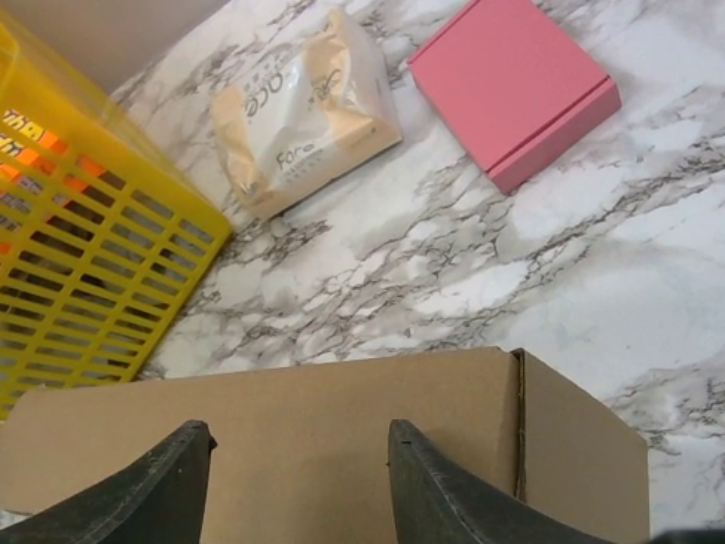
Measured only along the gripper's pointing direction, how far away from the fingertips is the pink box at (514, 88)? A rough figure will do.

27 cm

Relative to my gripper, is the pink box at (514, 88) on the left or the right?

Right

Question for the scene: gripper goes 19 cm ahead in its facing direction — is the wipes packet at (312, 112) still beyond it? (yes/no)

Yes

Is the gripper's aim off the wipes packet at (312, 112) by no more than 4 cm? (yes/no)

No

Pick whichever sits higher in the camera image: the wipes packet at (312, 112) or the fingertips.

The wipes packet at (312, 112)

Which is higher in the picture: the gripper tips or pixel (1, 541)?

The gripper tips

